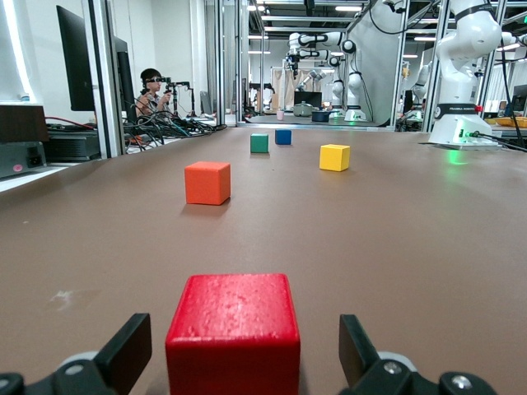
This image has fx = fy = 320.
Operator: Current distance from fingertips to the red block at x=233, y=341 (cm)? Format: JSON
Robot: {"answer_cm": 5.2}
